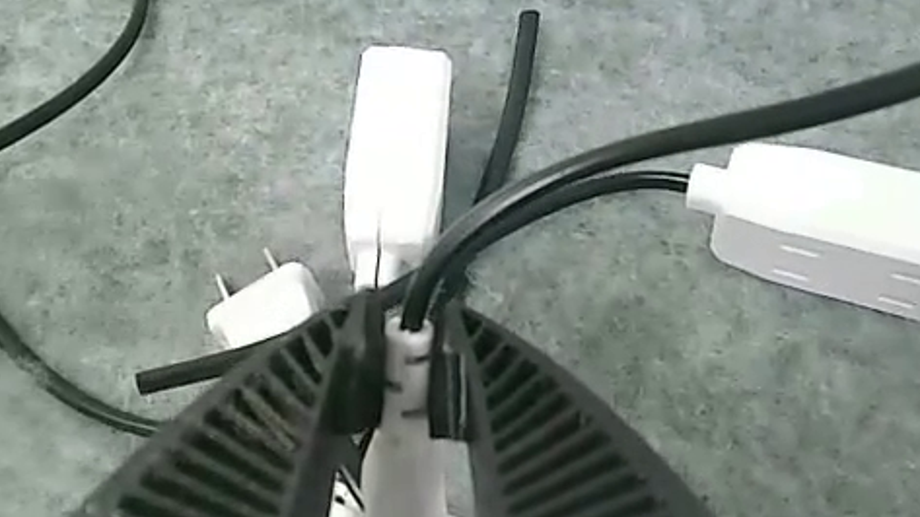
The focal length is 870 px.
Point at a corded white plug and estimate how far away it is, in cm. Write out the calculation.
Pixel: (833, 226)
Opposite edges: (817, 292), (847, 155)
Size in pixels = sqrt((847 - 817)**2 + (292 - 155)**2) = 140 px
Physical size ~ 3.1 cm
Depth = focal length * physical size / size in pixels = 870 * 3.1 / 140 = 19.3 cm
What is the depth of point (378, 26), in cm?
24.8
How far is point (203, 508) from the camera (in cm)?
8.6
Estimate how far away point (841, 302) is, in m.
0.196
